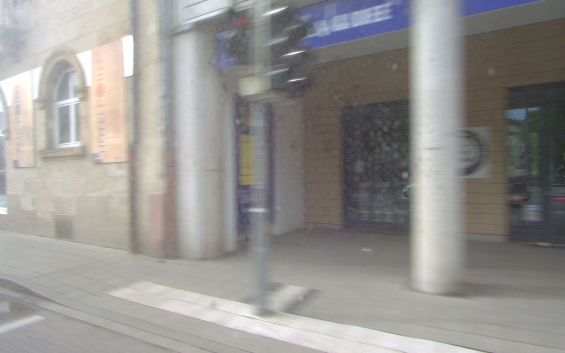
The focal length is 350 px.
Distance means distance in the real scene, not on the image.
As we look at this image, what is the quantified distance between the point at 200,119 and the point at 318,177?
157 inches

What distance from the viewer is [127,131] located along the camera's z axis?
6.43m

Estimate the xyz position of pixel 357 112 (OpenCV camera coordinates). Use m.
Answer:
(2.01, -1.65, 9.60)

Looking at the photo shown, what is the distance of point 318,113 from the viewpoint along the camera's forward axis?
9.08 meters

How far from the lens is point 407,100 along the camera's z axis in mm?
8063

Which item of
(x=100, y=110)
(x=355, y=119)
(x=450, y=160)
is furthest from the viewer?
(x=355, y=119)

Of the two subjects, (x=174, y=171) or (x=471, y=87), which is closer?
(x=174, y=171)

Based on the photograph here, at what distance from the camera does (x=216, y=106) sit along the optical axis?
6.05 meters

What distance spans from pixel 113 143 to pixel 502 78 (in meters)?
7.69

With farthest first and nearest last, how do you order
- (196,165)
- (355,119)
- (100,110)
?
1. (355,119)
2. (100,110)
3. (196,165)

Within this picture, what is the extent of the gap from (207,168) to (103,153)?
240 cm

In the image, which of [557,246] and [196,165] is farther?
[557,246]

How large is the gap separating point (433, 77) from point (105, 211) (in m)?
6.14

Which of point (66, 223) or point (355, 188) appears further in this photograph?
point (355, 188)

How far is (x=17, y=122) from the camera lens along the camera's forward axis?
337 inches

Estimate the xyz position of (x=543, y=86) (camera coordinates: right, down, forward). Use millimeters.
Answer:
(5108, -1699, 7159)

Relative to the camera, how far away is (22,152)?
842cm

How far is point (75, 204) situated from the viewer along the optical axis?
24.1 ft

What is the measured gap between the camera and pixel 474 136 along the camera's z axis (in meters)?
7.36

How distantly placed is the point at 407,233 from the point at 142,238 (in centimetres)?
584

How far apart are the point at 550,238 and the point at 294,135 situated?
18.5 feet

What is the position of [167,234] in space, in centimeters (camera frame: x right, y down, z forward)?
(-200, 98, 603)

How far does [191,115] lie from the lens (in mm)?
5906
